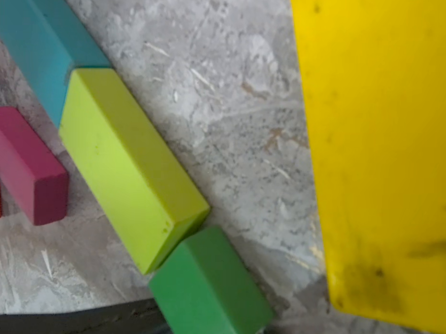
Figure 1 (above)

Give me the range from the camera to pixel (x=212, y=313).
89 mm
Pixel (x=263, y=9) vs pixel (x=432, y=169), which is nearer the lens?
pixel (x=432, y=169)
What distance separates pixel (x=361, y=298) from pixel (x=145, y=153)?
72 mm
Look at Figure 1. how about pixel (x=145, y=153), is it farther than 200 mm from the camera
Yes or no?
no
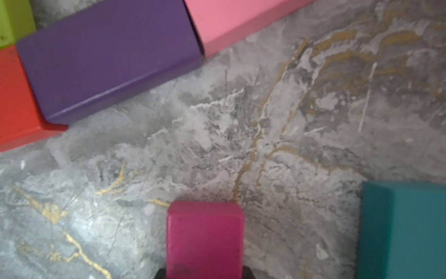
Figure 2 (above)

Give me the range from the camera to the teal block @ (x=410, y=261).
81 mm
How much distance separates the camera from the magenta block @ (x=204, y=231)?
77 mm
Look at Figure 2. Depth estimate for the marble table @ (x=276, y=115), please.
94 mm
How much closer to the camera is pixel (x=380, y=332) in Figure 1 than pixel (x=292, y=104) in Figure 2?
23 mm
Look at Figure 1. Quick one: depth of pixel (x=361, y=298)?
57 mm
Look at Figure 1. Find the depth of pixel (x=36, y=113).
178 mm
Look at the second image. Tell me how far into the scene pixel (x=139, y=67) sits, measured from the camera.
76 mm
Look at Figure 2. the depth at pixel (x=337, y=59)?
95 mm
